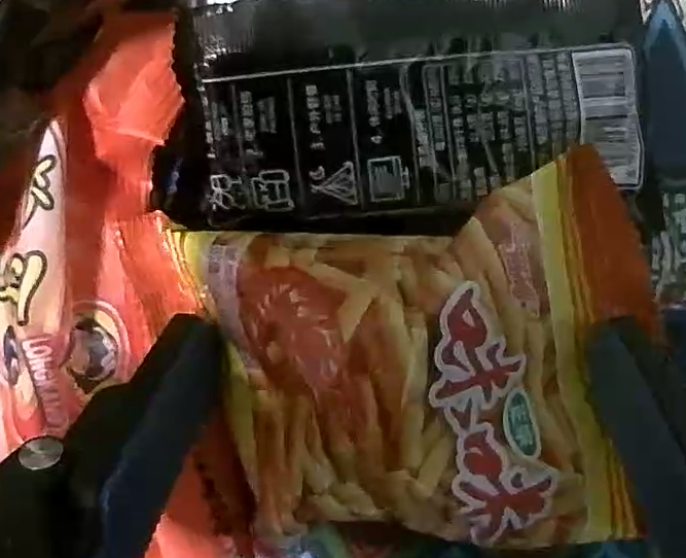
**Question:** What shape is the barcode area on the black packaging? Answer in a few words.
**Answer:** A rectangle

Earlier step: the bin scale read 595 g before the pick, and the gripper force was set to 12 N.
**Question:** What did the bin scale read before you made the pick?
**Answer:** The bin scale read 595 g before the pick.

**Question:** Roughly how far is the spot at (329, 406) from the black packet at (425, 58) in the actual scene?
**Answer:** 7 cm.

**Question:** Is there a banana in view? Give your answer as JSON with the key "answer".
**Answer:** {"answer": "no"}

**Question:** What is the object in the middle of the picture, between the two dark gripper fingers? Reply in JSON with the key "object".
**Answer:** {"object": "snack packet"}

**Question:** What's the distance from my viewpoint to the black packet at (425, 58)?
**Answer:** 11 cm.

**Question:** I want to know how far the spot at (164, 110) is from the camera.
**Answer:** 12 cm.

